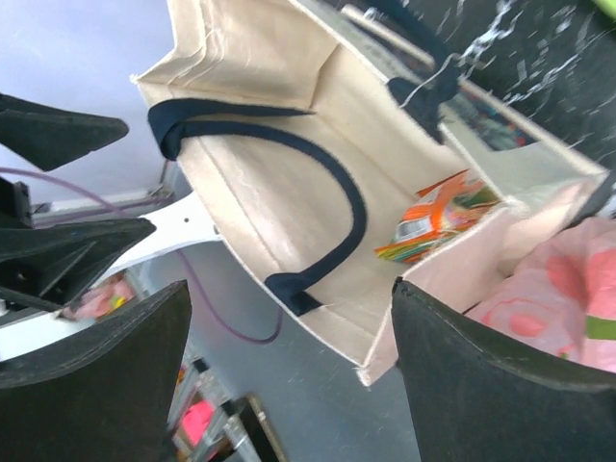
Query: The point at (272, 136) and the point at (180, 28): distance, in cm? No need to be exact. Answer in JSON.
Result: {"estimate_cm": 13}
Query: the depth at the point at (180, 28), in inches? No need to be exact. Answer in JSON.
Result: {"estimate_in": 13}
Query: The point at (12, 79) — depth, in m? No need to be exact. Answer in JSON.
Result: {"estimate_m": 0.54}
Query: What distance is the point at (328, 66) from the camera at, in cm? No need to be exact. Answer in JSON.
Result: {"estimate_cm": 52}
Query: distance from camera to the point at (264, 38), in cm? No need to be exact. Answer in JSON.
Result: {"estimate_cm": 40}
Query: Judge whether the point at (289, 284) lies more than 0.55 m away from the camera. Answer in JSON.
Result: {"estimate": false}
